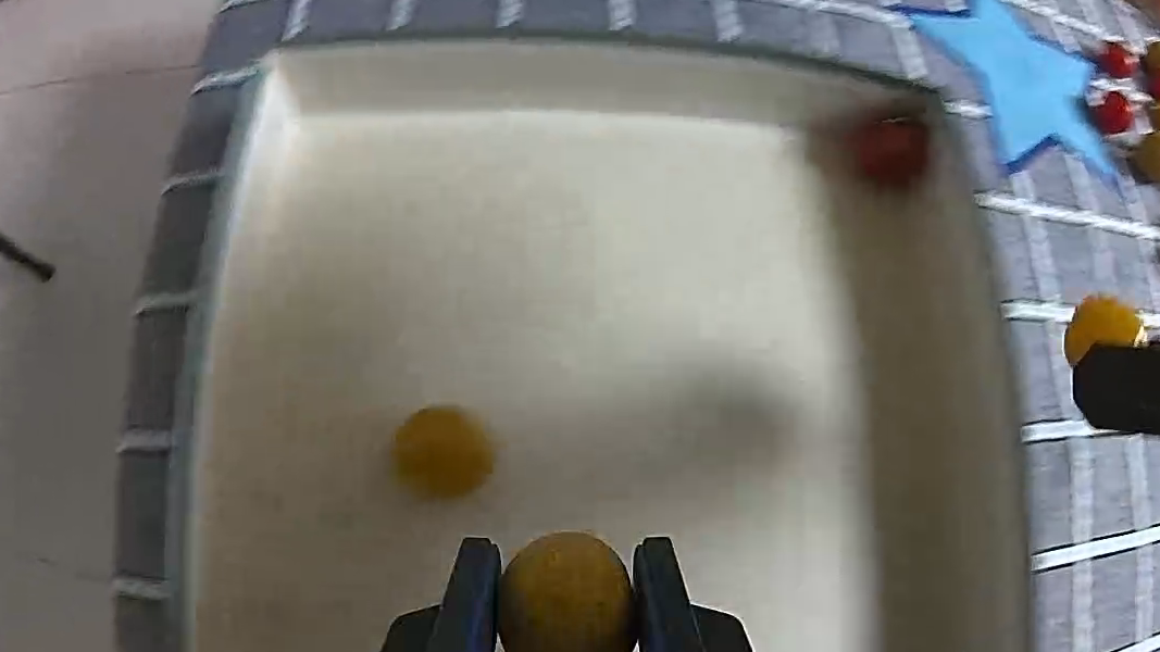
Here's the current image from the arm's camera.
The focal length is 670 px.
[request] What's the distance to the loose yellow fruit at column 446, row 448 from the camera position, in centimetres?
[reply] The distance between the lens and the loose yellow fruit at column 446, row 448 is 15.0 cm.
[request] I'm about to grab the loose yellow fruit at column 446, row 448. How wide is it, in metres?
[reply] To grasp the loose yellow fruit at column 446, row 448, the gripper must open about 0.025 m.
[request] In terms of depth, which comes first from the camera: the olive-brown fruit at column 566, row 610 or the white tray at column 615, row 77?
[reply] Comparing the olive-brown fruit at column 566, row 610 and the white tray at column 615, row 77, the smaller distance from the camera belongs to the olive-brown fruit.
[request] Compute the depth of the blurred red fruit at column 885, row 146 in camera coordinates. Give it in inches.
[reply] The camera sees the blurred red fruit at column 885, row 146 at a depth of 7.4 in.
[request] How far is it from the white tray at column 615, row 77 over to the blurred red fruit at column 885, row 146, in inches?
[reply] The estimated distance from the blurred red fruit at column 885, row 146 to the white tray at column 615, row 77 is 3.5 in.
